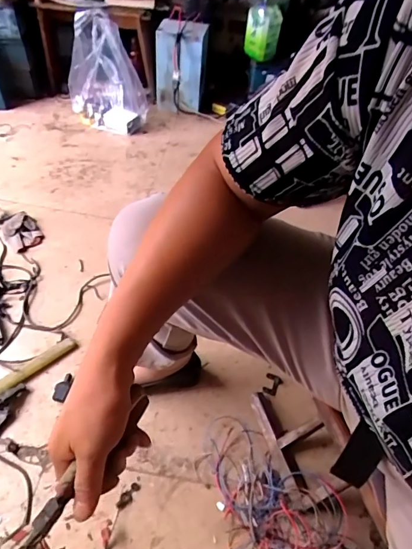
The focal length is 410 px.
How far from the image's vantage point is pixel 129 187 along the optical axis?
1236 millimetres

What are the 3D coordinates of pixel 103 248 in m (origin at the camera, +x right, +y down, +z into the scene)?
(-0.260, -0.067, 1.048)

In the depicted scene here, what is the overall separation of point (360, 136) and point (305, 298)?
0.231 meters

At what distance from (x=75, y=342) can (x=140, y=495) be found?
0.331m

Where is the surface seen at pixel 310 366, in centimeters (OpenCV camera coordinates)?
(12.4, 11.0, 49.4)

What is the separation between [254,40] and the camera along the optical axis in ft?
4.472

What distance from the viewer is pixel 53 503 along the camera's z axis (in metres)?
0.322

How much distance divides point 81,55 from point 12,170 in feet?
1.383

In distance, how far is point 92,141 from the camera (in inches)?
53.38

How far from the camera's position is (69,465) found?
0.338 metres

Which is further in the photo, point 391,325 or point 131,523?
point 131,523

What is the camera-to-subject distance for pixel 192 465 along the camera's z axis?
0.746 m

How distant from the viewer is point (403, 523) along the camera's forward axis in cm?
40.1

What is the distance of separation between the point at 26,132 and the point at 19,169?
0.203 metres

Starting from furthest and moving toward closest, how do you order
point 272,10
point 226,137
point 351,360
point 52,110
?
1. point 52,110
2. point 272,10
3. point 226,137
4. point 351,360

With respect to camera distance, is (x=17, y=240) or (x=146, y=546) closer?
(x=146, y=546)

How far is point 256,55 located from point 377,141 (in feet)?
4.246

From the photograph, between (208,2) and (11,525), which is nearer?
(11,525)

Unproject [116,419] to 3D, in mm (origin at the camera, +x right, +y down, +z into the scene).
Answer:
(-72, 117, 332)

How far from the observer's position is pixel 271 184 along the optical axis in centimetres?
35.0

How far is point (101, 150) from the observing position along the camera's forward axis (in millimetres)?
1313

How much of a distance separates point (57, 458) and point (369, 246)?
29.4 centimetres

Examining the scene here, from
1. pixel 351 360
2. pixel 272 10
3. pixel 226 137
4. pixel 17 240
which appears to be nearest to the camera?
pixel 351 360
